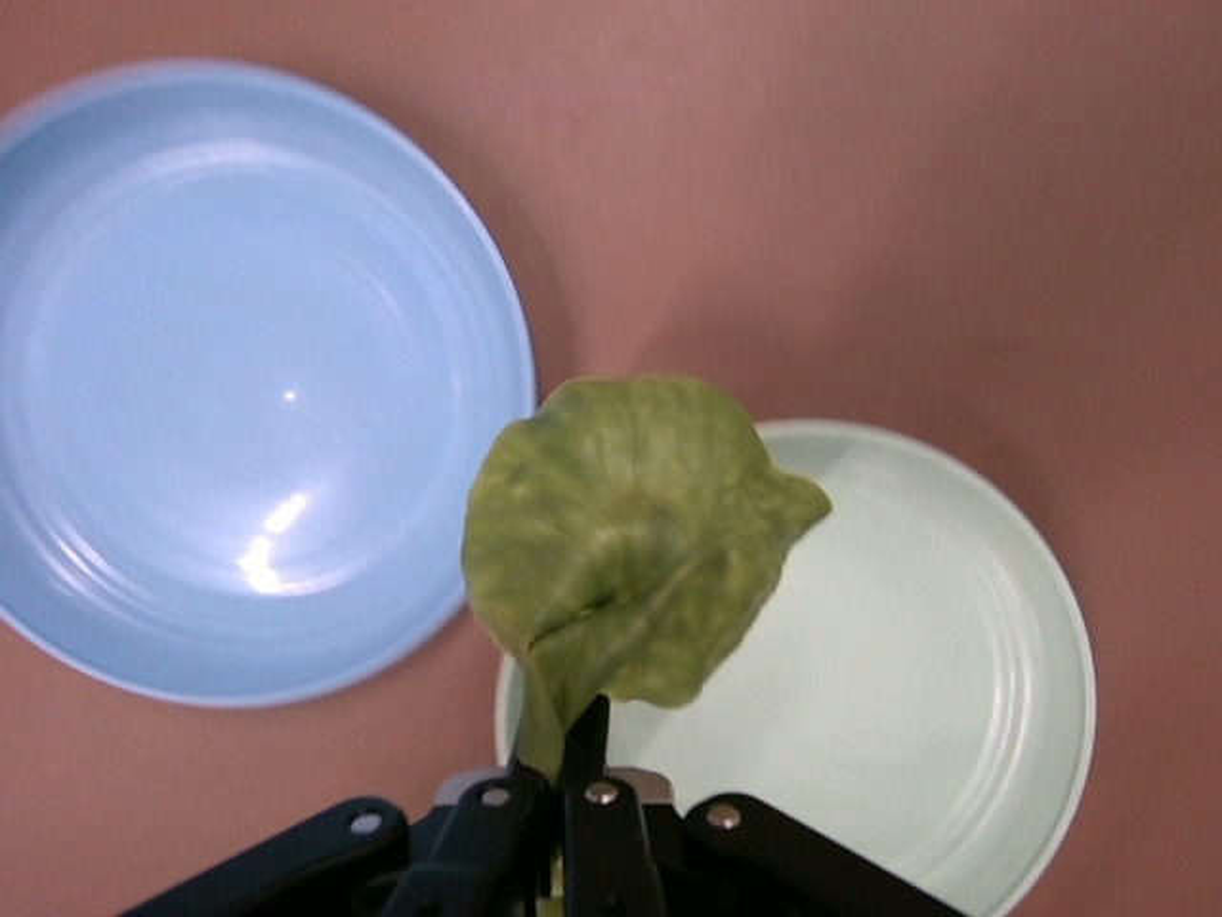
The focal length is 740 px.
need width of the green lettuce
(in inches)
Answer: A grasp on the green lettuce requires a jaw opening of about 2.6 inches.
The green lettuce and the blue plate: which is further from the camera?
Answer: Of the two, the green lettuce and the blue plate, the farther is the blue plate.
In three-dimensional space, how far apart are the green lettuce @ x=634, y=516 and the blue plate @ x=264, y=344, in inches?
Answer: The blue plate @ x=264, y=344 lies at a distance from the green lettuce @ x=634, y=516 of about 6.5 inches.
